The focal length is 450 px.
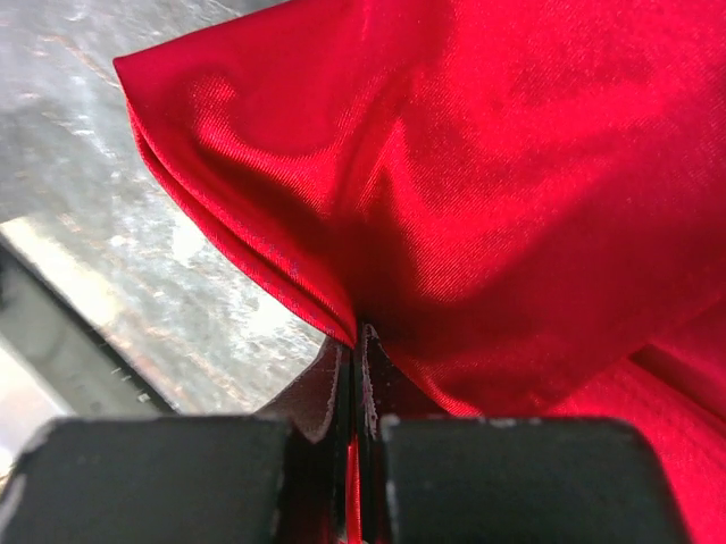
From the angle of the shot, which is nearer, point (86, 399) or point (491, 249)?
point (491, 249)

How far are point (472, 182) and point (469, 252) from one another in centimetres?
1.8

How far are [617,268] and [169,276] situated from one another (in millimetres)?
177

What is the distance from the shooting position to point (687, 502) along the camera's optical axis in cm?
11.0

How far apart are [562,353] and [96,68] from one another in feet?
0.609

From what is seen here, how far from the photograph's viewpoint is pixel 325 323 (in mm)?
122

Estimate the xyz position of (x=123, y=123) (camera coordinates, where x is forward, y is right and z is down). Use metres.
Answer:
(0.169, -0.092, -0.057)

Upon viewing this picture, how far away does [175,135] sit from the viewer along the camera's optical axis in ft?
0.353

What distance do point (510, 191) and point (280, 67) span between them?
0.204 feet

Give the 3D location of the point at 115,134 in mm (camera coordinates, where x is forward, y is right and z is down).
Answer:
(175, -99, -55)

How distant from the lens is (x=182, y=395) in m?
0.249

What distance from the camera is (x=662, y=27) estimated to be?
0.078m

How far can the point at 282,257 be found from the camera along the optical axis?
0.384ft

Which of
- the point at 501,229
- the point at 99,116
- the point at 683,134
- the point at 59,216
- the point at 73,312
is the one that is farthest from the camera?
the point at 73,312

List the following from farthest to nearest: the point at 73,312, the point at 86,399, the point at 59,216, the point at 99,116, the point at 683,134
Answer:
the point at 86,399 → the point at 73,312 → the point at 59,216 → the point at 99,116 → the point at 683,134

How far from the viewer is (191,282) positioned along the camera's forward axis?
0.637ft

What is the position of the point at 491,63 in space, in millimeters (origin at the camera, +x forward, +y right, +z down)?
(93, 27, -44)

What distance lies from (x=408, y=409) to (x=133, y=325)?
8.23 inches

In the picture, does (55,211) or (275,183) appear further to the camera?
(55,211)

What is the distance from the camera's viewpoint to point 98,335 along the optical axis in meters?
0.273

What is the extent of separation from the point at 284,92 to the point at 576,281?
0.272 ft

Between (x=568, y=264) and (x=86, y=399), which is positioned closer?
(x=568, y=264)

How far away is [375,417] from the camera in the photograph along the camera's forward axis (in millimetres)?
75
